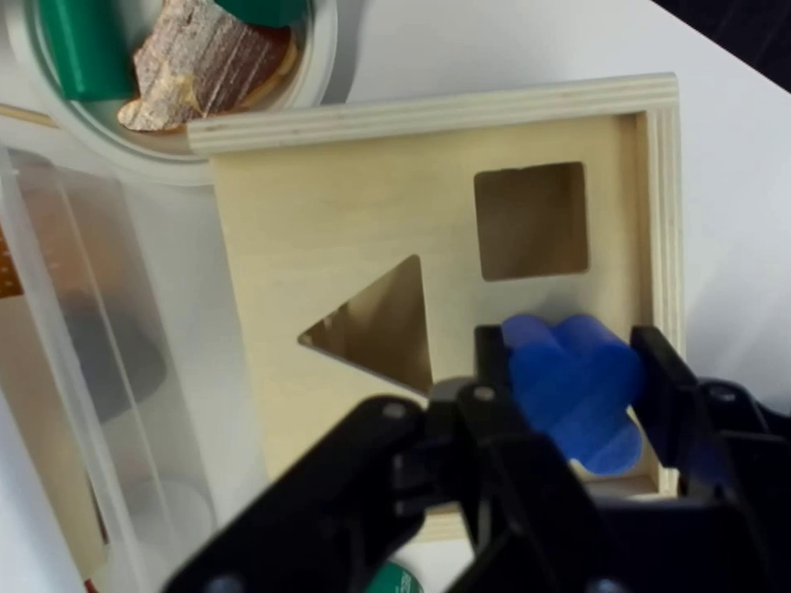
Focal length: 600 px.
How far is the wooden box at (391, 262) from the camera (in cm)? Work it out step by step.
Actual size ≈ 13.8 cm
Opposite edges: (236, 299), (679, 194)
Apparent size = √((679 − 236)² + (299 − 194)²) = 455 px
Depth = focal length × actual size ÷ apparent size = 600 × 13.8 ÷ 455 = 18.2 cm
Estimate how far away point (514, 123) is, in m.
0.178
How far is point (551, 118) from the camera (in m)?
0.171
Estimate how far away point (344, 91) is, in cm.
30.1
